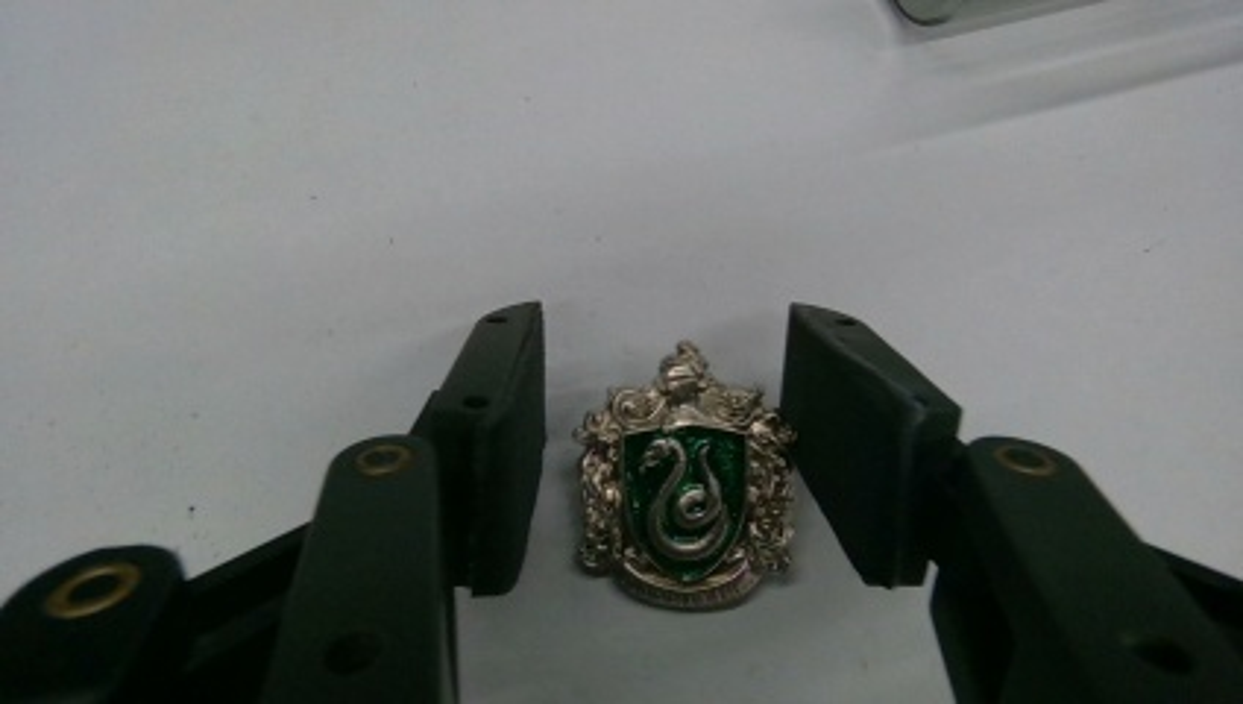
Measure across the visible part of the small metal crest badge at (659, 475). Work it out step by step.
Actual span ≈ 3.0 cm
Endpoints: (581, 475), (790, 475)
Apparent span = 790 - 581 = 209 px
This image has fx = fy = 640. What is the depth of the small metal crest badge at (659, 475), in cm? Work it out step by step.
Depth = focal length · actual span / apparent span = 640 · 3.0 / 209 = 9.2 cm
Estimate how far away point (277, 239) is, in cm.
12.2
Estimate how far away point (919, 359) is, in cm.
11.6
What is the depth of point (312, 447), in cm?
10.8
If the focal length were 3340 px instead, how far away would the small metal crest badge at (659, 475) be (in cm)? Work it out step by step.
Depth = focal length · actual span / apparent span = 3340 · 3.0 / 209 = 47.9 cm
